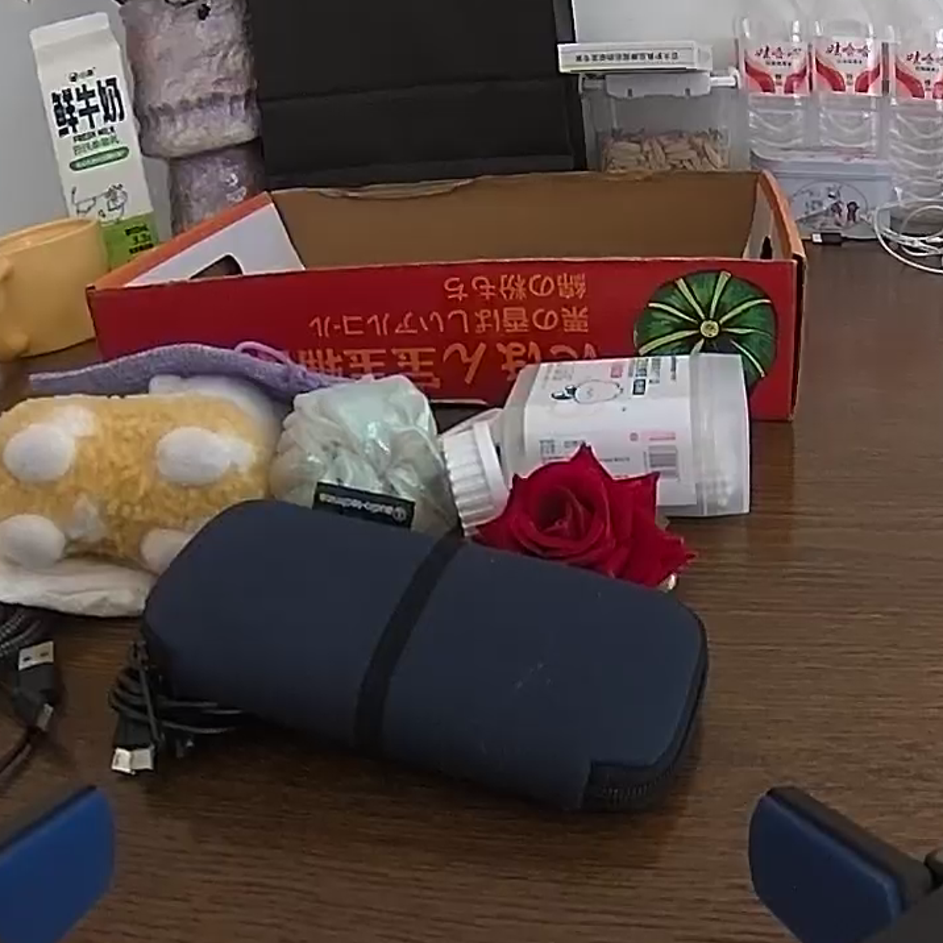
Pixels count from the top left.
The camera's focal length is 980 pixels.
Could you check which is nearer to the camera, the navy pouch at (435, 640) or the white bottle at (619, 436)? When the navy pouch at (435, 640) and the white bottle at (619, 436) are compared by distance to the camera, the closer is the navy pouch.
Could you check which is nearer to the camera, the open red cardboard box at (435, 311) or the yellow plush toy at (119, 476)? When the open red cardboard box at (435, 311) and the yellow plush toy at (119, 476) are compared by distance to the camera, the closer is the yellow plush toy.
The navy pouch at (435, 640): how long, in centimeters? A ruler laid along the navy pouch at (435, 640) would read about 13.9 centimeters.
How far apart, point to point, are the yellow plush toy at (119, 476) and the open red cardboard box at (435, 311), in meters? From the yellow plush toy at (119, 476) to the open red cardboard box at (435, 311) it is 0.160 meters.
